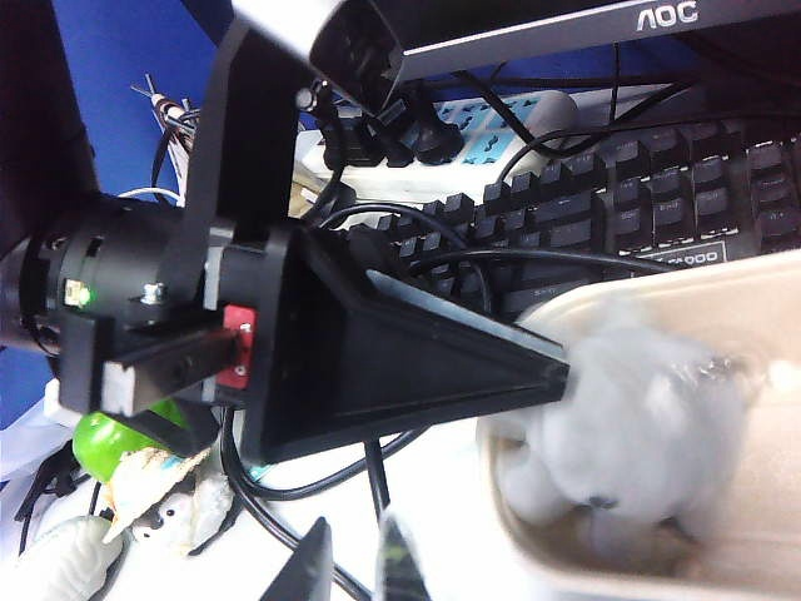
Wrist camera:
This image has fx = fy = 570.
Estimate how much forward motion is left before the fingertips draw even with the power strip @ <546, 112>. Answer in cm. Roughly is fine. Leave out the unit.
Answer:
37
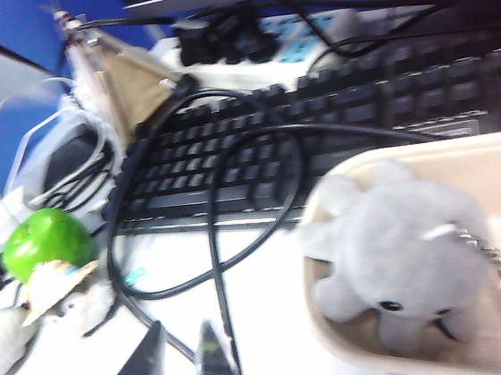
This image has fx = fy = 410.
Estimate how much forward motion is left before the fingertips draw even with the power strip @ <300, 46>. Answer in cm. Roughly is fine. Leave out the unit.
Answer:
36
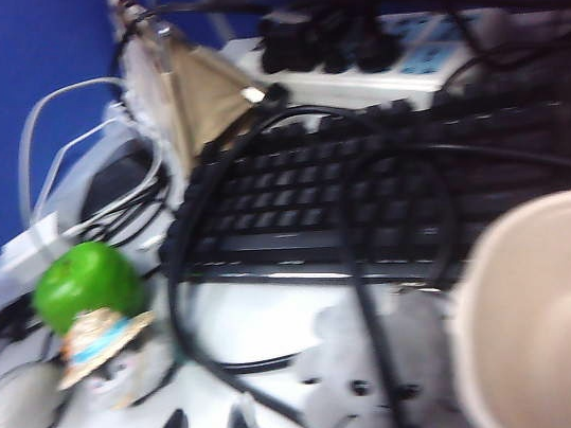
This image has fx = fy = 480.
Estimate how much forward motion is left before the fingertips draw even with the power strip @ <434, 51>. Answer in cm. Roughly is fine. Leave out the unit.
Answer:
34
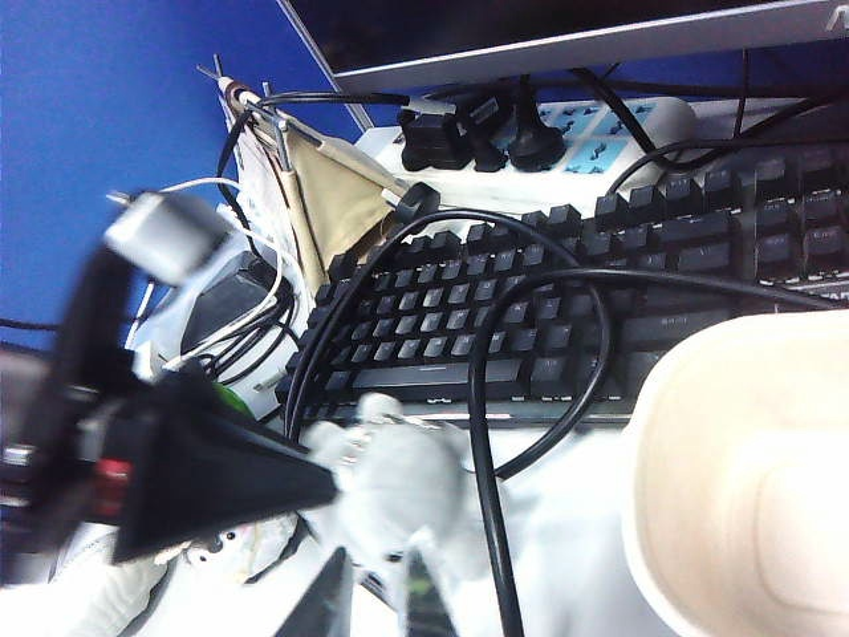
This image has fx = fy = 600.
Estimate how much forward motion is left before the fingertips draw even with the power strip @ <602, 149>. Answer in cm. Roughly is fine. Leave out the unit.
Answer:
35
